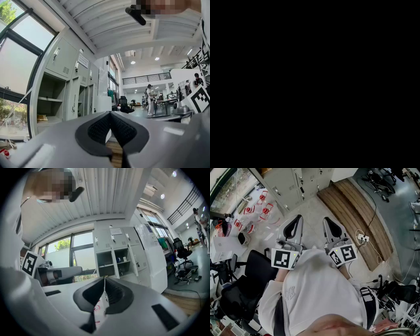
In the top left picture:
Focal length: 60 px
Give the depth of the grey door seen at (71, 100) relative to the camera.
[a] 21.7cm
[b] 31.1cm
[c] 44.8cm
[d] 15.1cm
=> c
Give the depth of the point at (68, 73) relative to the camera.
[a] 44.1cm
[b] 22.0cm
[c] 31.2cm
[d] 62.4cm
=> d
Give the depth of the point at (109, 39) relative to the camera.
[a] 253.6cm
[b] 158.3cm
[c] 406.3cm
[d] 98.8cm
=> b
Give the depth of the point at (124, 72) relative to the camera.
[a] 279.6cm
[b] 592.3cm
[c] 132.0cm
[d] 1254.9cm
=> b
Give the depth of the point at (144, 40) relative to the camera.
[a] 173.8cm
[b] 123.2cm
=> b
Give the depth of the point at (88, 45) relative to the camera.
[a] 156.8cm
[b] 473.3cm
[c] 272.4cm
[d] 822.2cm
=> a
